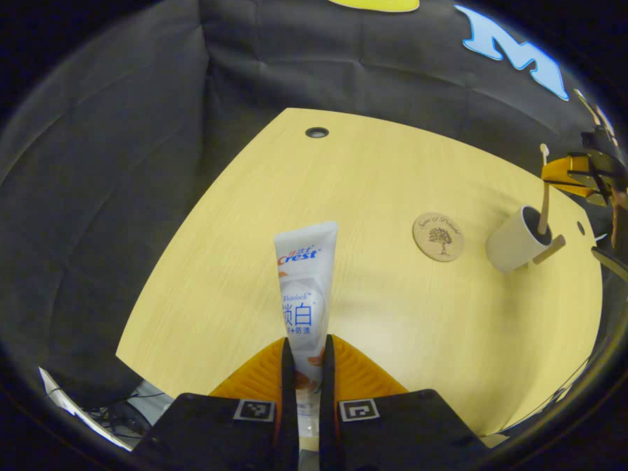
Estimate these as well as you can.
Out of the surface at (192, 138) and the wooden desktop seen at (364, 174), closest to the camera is the wooden desktop seen at (364, 174).
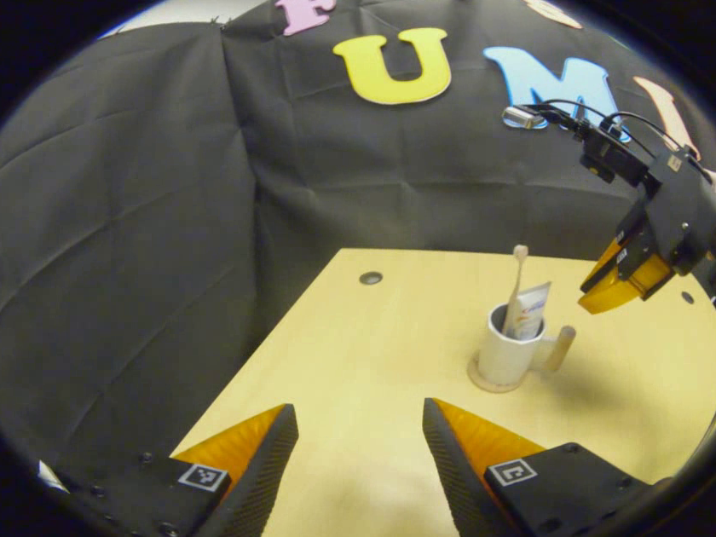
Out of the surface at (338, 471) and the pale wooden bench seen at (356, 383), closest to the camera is the surface at (338, 471).
